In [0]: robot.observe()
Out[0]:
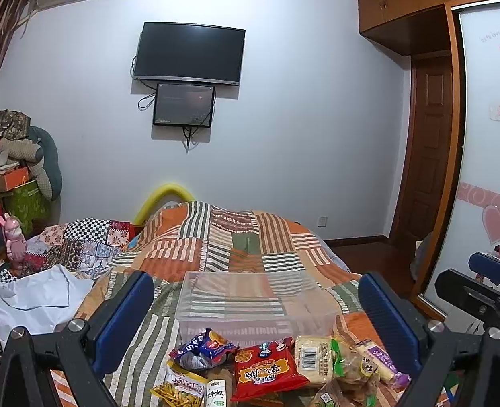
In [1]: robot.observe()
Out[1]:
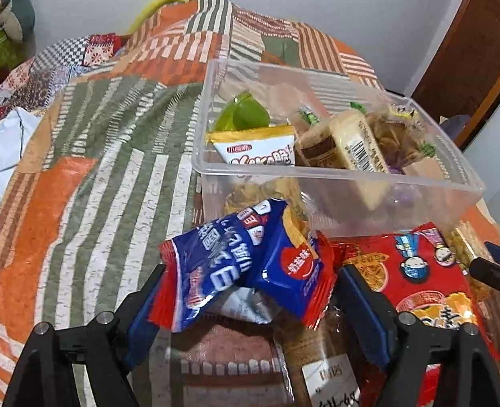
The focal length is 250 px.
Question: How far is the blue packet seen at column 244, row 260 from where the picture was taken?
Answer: 10 cm

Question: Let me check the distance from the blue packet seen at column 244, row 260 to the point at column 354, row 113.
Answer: 15 cm

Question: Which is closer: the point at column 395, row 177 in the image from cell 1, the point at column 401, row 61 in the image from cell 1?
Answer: the point at column 395, row 177 in the image from cell 1

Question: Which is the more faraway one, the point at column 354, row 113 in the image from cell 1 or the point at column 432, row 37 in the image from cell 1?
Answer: the point at column 432, row 37 in the image from cell 1

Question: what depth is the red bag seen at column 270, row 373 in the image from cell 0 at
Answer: 25 cm

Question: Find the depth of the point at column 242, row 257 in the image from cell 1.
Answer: 10 cm

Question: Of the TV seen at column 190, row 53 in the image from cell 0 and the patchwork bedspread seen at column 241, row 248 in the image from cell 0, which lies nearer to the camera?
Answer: the patchwork bedspread

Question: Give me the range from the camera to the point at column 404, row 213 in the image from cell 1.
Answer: 17 cm

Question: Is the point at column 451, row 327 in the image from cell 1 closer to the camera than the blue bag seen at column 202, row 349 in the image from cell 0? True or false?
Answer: true

